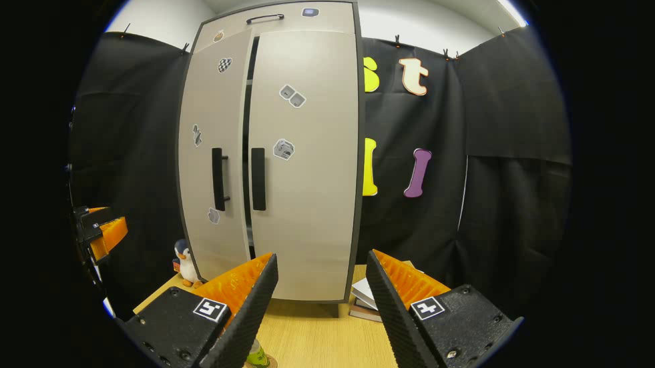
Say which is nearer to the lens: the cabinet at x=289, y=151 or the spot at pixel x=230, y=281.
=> The spot at pixel x=230, y=281.
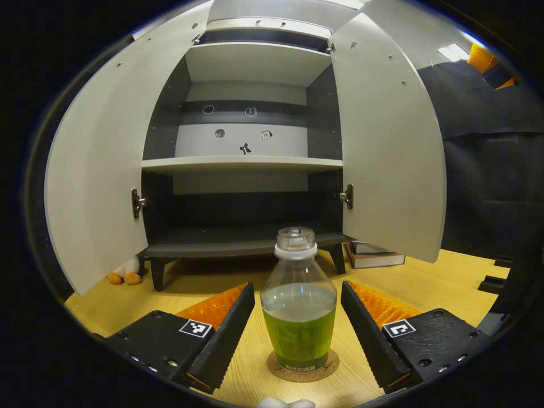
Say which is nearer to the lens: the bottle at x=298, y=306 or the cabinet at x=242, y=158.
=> The bottle.
